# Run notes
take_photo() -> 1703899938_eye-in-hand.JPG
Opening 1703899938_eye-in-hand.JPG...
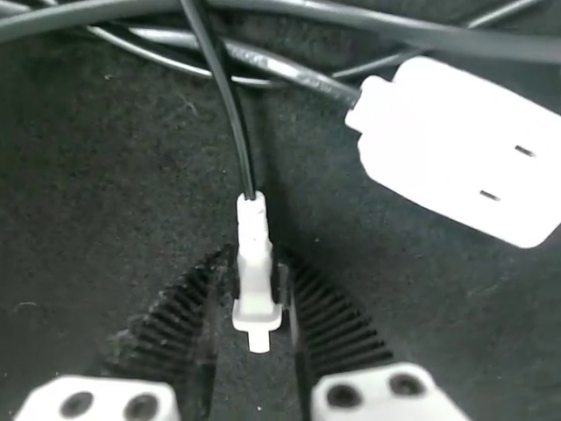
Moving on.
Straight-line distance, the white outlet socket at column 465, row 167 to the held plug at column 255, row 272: 63 mm.
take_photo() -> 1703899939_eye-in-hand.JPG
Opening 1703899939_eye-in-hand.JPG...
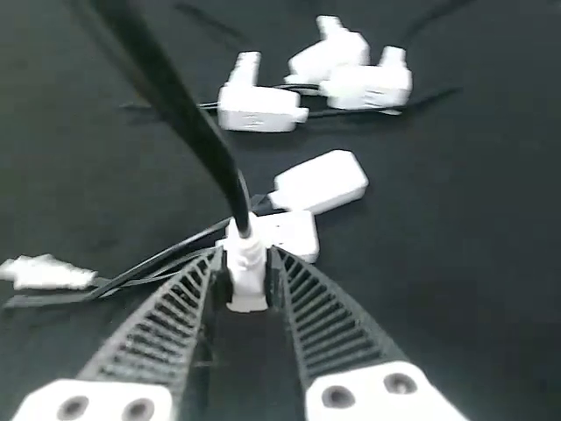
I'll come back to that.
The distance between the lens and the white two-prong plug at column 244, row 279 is 125 mm.
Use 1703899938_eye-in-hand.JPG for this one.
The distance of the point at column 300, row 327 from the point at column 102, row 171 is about 72 mm.
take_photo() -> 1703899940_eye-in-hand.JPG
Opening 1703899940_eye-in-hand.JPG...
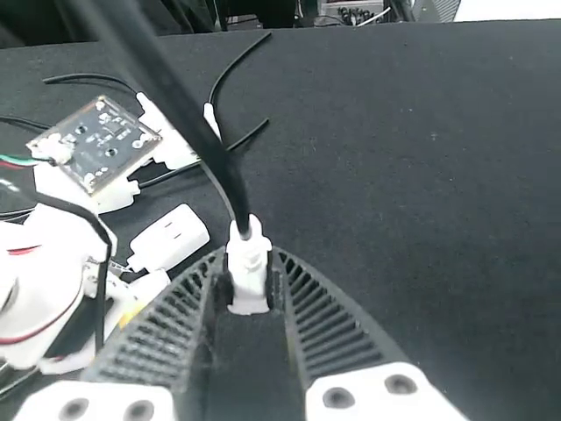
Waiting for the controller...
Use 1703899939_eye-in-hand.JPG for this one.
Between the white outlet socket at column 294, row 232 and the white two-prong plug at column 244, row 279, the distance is 116 mm.
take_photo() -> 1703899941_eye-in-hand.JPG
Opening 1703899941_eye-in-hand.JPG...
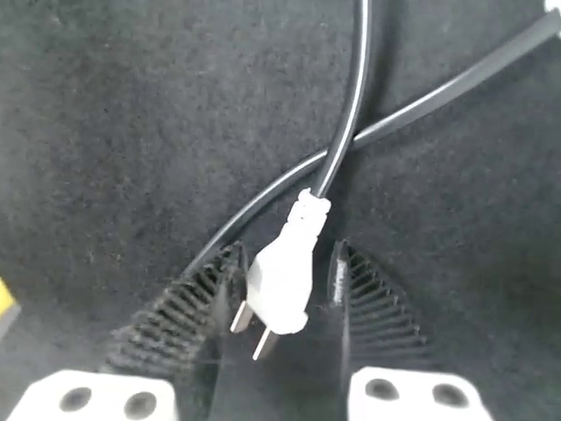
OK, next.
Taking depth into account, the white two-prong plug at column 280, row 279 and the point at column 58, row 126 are 85 mm apart.
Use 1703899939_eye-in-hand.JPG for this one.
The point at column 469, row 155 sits 281 mm from the camera.
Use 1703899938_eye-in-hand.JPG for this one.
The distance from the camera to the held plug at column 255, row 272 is 119 mm.
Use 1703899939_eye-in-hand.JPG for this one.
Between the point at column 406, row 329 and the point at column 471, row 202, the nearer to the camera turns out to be the point at column 406, row 329.
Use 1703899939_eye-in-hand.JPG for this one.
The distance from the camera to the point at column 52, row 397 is 72 mm.
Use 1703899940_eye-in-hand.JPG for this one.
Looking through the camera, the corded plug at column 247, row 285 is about 124 mm away.
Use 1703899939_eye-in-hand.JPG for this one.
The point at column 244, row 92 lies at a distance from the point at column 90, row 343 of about 189 mm.
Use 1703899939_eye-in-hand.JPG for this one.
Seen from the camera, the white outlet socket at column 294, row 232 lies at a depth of 239 mm.
